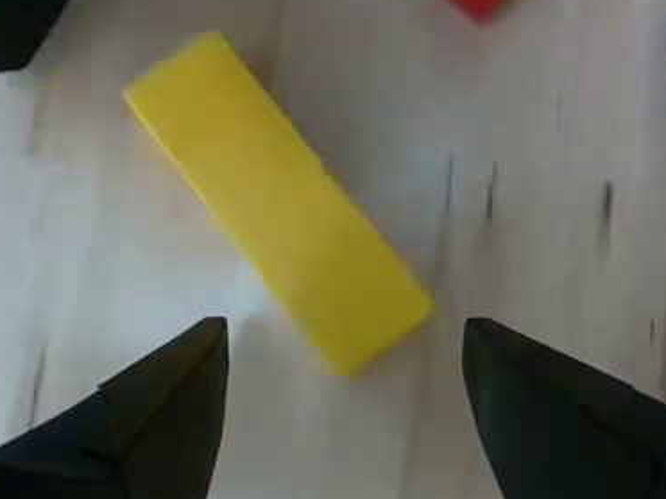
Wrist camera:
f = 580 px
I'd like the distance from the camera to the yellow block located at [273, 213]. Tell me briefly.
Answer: 0.117 m from the camera.
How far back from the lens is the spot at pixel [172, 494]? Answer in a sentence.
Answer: It's about 0.071 m away.
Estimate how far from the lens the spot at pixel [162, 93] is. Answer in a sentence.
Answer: I'd say 0.119 m.
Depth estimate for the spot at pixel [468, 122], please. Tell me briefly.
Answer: Maybe 0.138 m.
